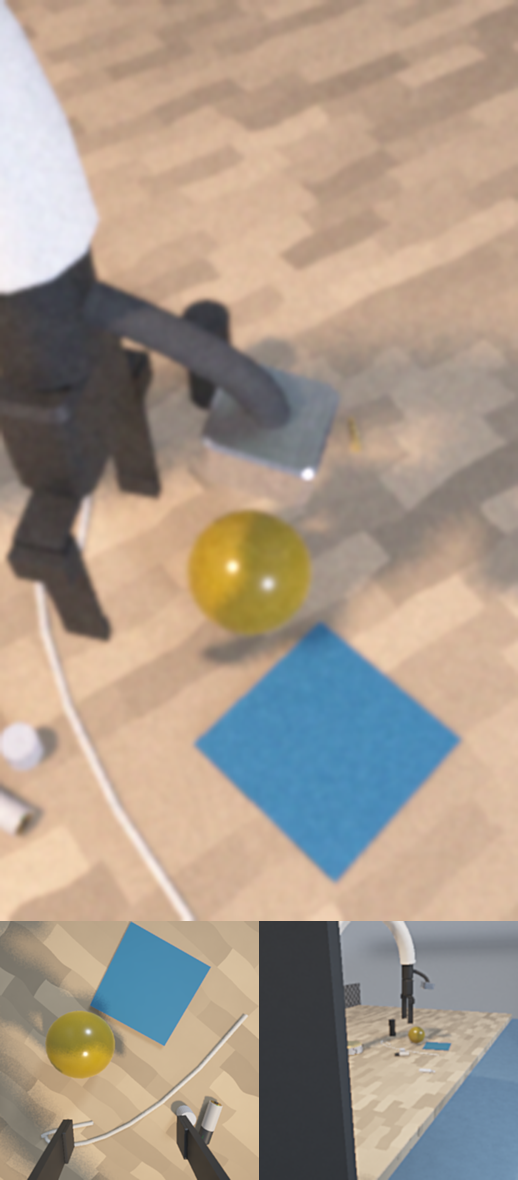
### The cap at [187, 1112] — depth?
20.8 cm.

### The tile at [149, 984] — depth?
20.0 cm.

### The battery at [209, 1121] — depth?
21.3 cm.

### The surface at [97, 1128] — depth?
23.2 cm.

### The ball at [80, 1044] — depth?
14.8 cm.

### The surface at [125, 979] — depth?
19.9 cm.

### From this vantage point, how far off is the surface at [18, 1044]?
21.6 cm.

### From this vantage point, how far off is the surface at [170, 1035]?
20.8 cm.

